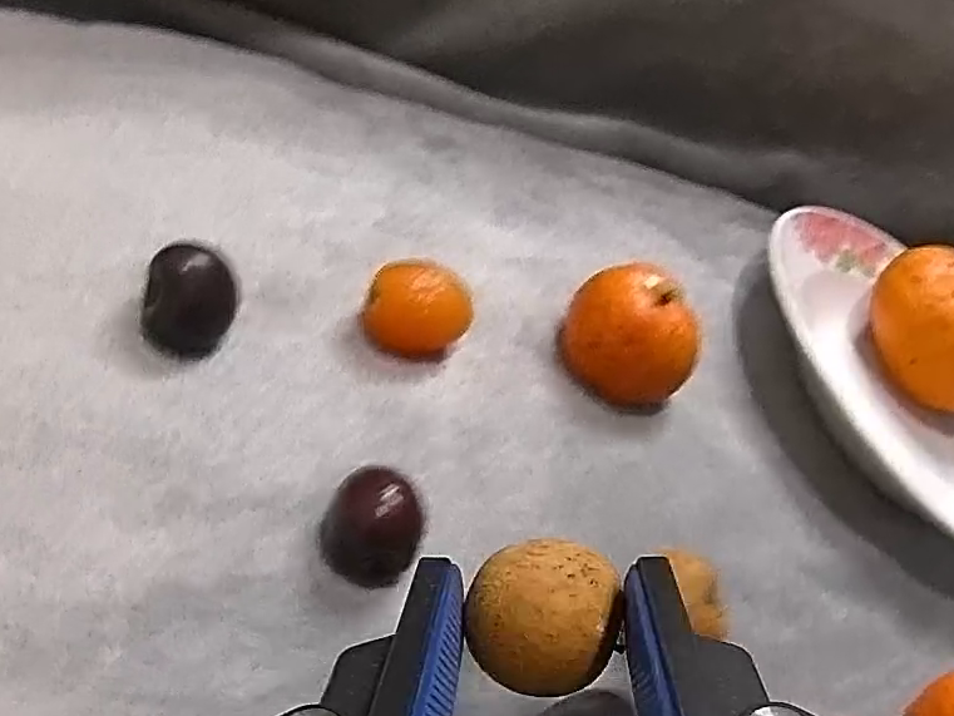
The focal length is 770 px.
From the camera's view, would pushing the big orange at (x=945, y=327) on its left side make it slide toward the brown round fruit at (x=542, y=616)?
no

To make the big orange at (x=945, y=327)'s bounding box enclose the larger tangerine at (x=629, y=334) as well, do you extend it on the right or left side?
left

If someone named the wrong side of the larger tangerine at (x=629, y=334) for the small tangerine at (x=416, y=307) from the camera's view, which side would a correction say: left or right?
left

If you rescaled a life-size picture of the big orange at (x=945, y=327) to the real size of the small tangerine at (x=416, y=307), would it get bigger?
no

Suppose a radar at the camera lens pinged once. Would the echo off the brown round fruit at (x=542, y=616) arrive before the echo off the small tangerine at (x=416, y=307)?
yes

